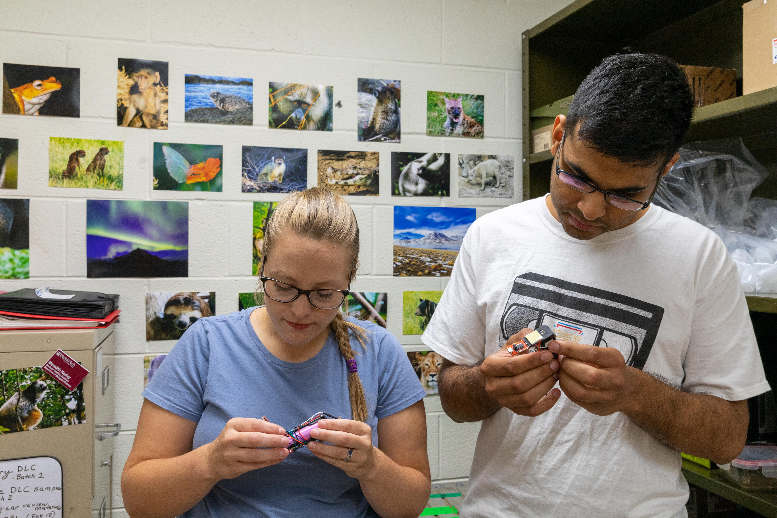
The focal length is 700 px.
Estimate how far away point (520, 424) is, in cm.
112.3
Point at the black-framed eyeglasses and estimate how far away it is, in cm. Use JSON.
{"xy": [593, 188], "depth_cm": 102.1}
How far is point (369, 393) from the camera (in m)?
1.12
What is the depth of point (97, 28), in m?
1.61
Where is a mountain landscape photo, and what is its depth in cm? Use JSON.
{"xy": [137, 238], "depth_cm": 163.1}
